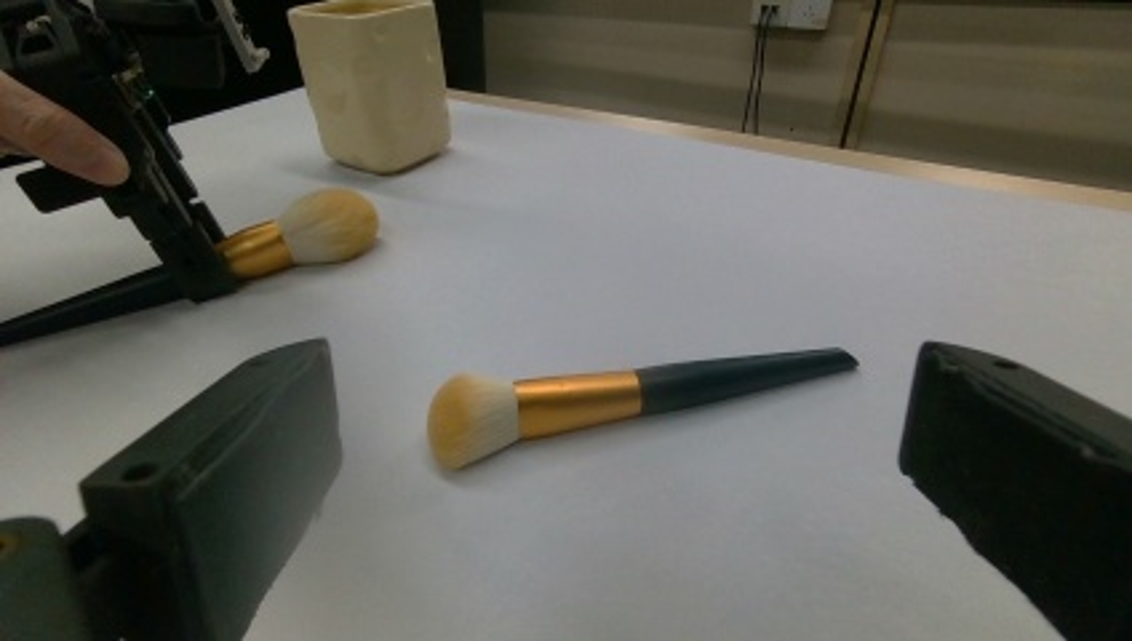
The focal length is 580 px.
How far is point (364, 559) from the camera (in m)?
0.177
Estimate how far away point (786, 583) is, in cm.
16.6
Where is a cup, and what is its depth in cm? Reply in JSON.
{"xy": [367, 41], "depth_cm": 37.4}
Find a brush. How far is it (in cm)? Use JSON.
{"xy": [489, 412], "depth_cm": 19.8}
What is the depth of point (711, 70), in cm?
146.2
